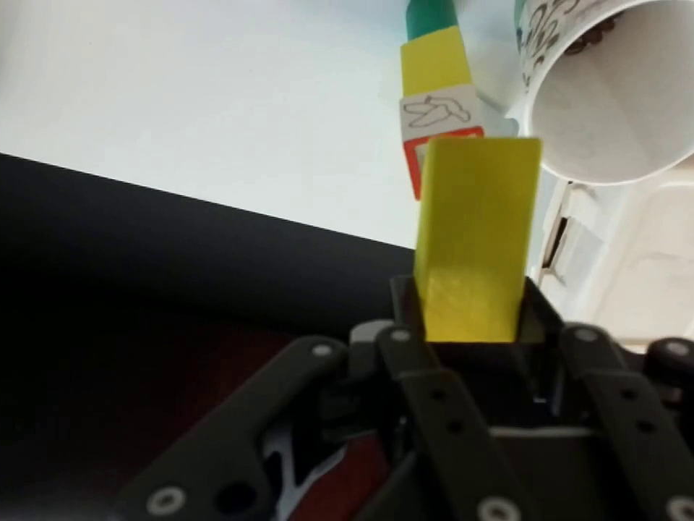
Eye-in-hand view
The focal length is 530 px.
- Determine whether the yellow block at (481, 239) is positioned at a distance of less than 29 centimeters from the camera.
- yes
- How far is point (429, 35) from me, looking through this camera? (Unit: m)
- ~0.253 meters
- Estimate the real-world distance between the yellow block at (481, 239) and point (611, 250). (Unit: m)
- ~0.238 meters
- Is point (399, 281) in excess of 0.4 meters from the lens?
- no
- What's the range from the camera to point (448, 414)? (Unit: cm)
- ~9.2 centimeters
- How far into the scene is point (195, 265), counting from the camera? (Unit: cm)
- ~82.0 centimeters
